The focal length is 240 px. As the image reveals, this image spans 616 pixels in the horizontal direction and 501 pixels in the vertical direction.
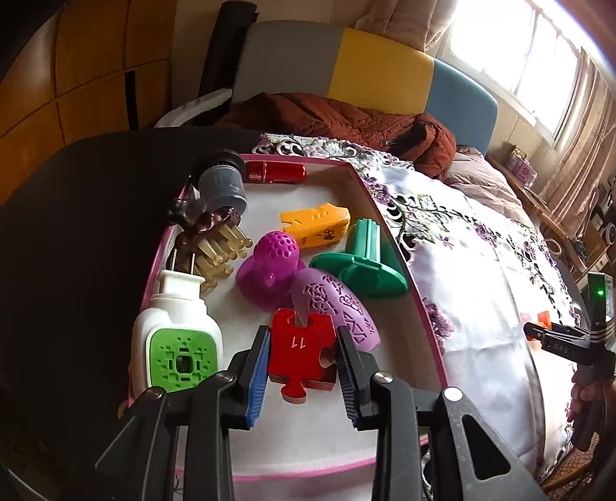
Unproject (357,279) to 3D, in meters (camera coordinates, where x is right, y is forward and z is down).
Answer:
(0.039, 0.167, 0.007)

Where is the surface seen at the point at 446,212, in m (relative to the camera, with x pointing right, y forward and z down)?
(0.227, 0.319, -0.090)

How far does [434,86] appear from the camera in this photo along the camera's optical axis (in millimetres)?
599

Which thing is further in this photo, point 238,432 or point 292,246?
point 292,246

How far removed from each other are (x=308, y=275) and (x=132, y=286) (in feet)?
0.48

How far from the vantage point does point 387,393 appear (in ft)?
0.23

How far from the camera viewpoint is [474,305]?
20.8 cm

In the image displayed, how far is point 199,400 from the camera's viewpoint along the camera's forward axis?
0.206 feet

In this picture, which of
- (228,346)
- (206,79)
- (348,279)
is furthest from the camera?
(206,79)

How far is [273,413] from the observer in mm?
123

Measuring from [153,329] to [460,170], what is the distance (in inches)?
31.30

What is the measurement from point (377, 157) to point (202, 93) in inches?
35.55

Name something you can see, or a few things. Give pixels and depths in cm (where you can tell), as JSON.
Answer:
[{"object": "pink-rimmed tray", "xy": [419, 308], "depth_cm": 15.6}, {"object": "dark round table", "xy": [77, 215]}, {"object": "sofa", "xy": [366, 69]}, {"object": "green stand", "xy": [360, 262], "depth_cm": 16.1}, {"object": "brown jacket", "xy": [339, 119], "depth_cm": 58.9}, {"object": "grey cap", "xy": [223, 185], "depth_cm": 18.4}]

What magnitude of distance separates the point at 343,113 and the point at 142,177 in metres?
0.63

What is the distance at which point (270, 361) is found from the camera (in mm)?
101

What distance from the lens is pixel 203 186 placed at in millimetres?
189

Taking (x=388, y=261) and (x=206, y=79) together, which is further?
(x=206, y=79)

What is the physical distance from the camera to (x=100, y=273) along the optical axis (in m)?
0.16
